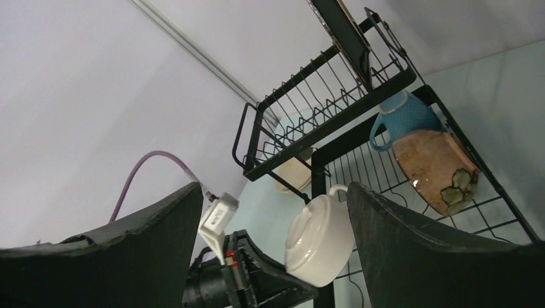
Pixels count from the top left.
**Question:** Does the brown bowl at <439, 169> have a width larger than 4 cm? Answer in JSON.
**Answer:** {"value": true}

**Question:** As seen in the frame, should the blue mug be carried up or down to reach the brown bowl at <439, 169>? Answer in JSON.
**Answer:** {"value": "down"}

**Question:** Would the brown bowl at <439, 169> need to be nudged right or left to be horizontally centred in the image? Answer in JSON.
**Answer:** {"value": "left"}

